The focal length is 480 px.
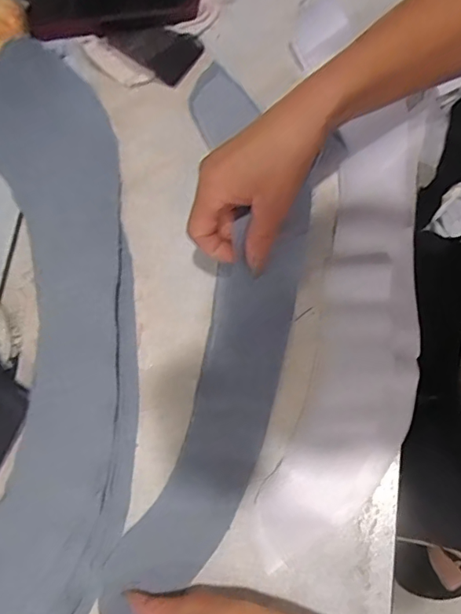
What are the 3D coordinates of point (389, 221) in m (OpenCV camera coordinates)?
(0.128, -0.065, 0.388)

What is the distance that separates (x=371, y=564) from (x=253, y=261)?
232mm

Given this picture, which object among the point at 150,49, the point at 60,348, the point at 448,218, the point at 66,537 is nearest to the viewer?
the point at 66,537

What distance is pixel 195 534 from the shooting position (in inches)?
13.24

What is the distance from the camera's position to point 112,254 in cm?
41.9

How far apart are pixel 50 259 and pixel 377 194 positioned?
0.913ft

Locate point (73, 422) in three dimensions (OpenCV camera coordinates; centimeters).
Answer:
(-11.7, 9.0, 36.6)

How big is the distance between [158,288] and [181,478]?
15.6 cm

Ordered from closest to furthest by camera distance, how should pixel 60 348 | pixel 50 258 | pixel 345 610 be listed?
pixel 345 610 < pixel 60 348 < pixel 50 258

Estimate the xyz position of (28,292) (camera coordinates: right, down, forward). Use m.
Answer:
(-0.169, -0.008, 0.430)

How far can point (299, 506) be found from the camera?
33.0 cm

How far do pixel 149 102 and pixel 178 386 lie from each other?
27.0cm

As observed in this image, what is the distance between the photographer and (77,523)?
0.341 m

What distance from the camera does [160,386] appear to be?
1.242 ft

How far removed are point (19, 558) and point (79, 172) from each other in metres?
0.327

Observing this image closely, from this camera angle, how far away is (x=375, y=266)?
1.232 ft

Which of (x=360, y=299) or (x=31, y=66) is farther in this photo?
(x=31, y=66)

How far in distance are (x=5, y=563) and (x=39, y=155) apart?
34.6 centimetres

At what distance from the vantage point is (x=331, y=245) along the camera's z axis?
39.7 cm

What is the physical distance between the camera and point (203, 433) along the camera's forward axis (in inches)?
14.10

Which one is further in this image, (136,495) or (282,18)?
(282,18)

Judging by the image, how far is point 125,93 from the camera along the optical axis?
1.594 feet

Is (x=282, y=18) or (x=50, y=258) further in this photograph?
(x=282, y=18)
